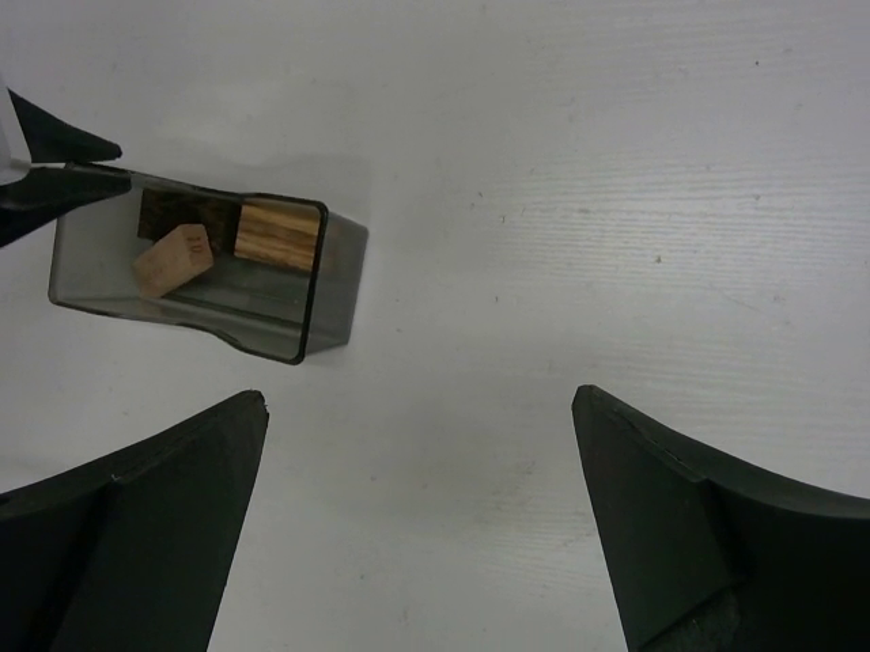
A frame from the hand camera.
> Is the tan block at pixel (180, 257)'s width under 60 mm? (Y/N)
Y
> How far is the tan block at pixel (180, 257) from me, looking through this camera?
~299 mm
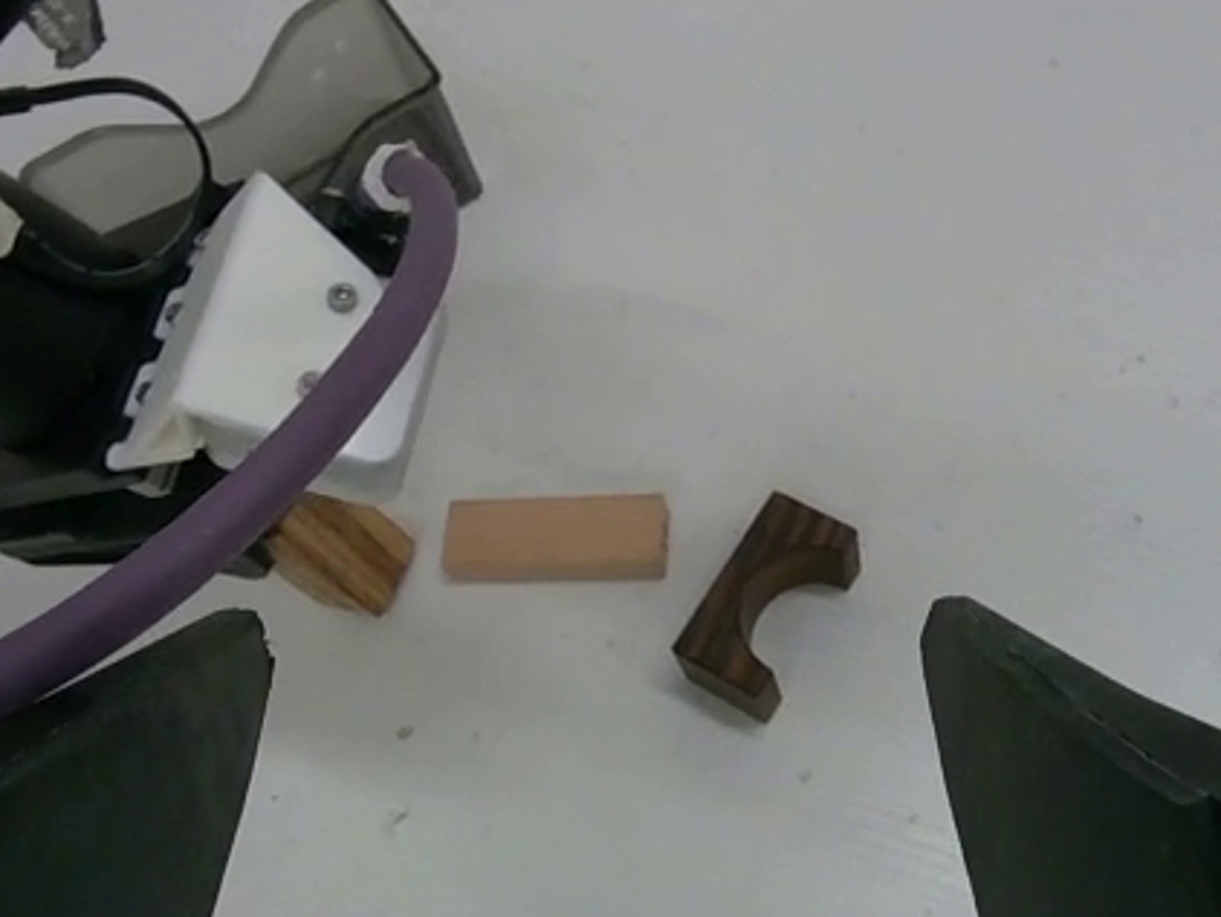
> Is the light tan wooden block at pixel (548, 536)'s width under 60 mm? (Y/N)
Y
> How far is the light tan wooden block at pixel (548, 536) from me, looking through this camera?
~377 mm
